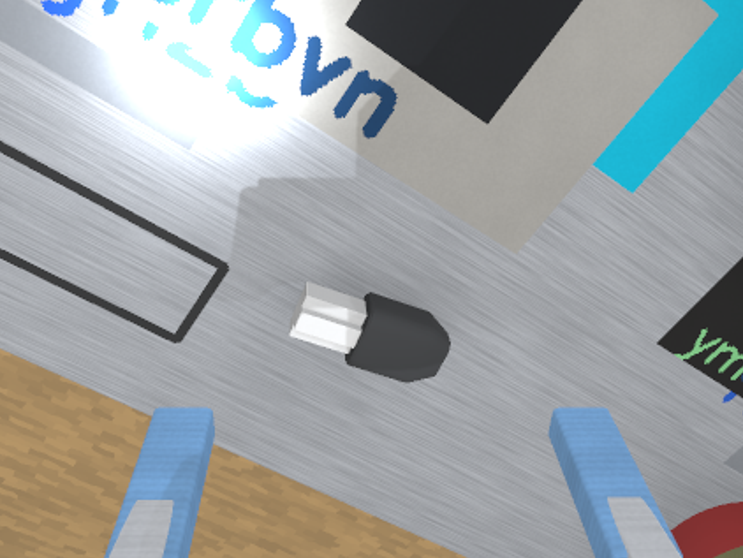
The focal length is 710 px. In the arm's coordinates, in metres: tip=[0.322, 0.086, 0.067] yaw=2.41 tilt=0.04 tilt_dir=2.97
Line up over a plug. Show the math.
Plug: pixel (372, 333)
Going straight down, the gripper lands at: (371, 334)
Gap right in the picture ≈ 0.000 m
Gap up in the picture ≈ 0.000 m
Picture right, in the arm's axes = (cos(yaw), sin(yaw)) = (cos(2.41), sin(2.41)) = (-0.744, 0.668)
Picture up, in the arm's axes = (-sin(yaw), cos(yaw)) = (-0.668, -0.744)
Move = gap right × picture right + gap up × picture up = 0.000 × (-0.744, 0.668) + 0.000 × (-0.668, -0.744) = (0.000, 0.000) m
Goal = tip + move = (0.322, 0.086) + (0.000, 0.000) = (0.322, 0.086) m
Distance to move = √(0.000² + 0.000²) = 0.000 m
Lined up to begin with (within 0.02 m)? 0.000 < 0.02, so yes
